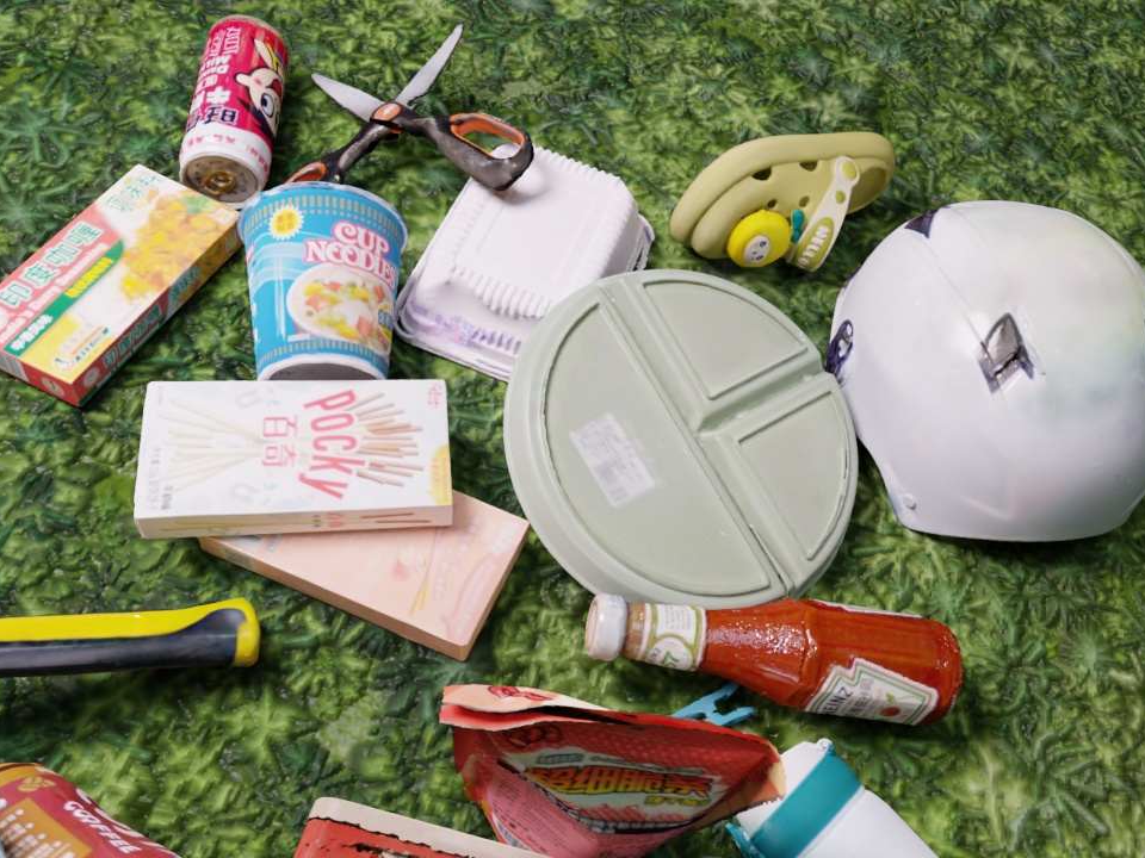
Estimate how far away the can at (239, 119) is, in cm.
72.8
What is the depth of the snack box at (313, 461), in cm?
59.0
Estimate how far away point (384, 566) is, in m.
0.590
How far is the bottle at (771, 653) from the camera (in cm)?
59.5
